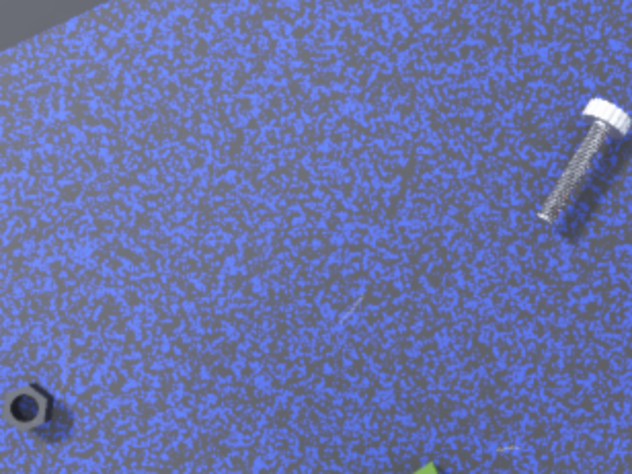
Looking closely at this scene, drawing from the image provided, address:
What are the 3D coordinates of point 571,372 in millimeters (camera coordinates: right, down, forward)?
(81, 43, 269)

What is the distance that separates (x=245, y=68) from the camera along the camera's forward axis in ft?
0.926

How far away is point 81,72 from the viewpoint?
28.5 cm

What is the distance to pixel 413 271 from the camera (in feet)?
0.901

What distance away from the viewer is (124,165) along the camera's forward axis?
0.927 ft

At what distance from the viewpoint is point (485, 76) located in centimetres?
27.7

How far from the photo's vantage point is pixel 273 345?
27.6 centimetres

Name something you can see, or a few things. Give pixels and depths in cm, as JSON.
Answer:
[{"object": "bolt", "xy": [585, 152], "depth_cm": 26.4}, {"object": "nut", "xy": [15, 411], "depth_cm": 27.6}]

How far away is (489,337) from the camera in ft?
0.891

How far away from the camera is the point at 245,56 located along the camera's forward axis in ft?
0.927
